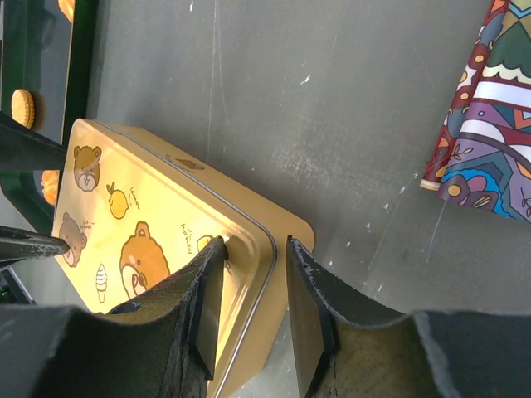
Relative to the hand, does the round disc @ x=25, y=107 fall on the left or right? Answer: left
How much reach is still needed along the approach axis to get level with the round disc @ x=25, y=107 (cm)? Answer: 25.2
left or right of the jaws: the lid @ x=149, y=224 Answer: left
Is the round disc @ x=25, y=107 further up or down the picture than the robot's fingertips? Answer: up
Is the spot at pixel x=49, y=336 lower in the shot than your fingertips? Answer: yes
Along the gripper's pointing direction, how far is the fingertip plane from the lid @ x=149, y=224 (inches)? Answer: 1.1
